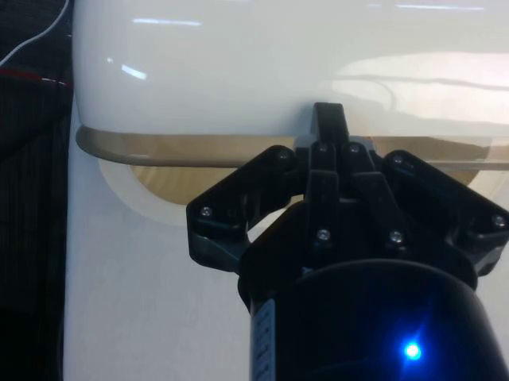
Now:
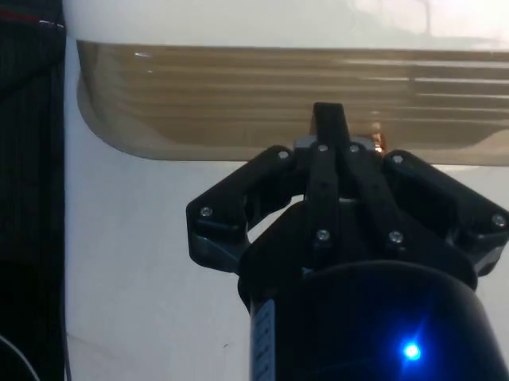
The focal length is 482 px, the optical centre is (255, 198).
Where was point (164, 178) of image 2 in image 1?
[160, 231]
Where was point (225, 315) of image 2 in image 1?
[219, 362]
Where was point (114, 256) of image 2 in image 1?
[112, 306]
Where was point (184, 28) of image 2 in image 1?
[177, 118]
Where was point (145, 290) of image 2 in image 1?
[141, 339]
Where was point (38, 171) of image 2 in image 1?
[37, 221]
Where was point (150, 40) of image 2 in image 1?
[148, 128]
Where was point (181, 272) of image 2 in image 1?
[176, 321]
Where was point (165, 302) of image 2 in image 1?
[161, 350]
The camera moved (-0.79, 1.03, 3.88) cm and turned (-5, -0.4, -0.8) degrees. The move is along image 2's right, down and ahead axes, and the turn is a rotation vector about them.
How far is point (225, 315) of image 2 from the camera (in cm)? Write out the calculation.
Same point in image 1: (219, 362)
Lens distortion: small
Corrected for the turn = (219, 362) rotated by (5, 0.4, 0.8) degrees = (221, 316)
Disparity in x = 221 - 225 = -4 px, too small to triangulate
Depth ≈ 65.1 cm
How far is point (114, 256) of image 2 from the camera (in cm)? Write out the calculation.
Same point in image 1: (112, 306)
Lens distortion: small
Corrected for the turn = (112, 306) rotated by (5, 0.4, 0.8) degrees = (117, 260)
Disparity in y = 260 - 256 = 4 px, too small to triangulate
Depth ≈ 60.6 cm
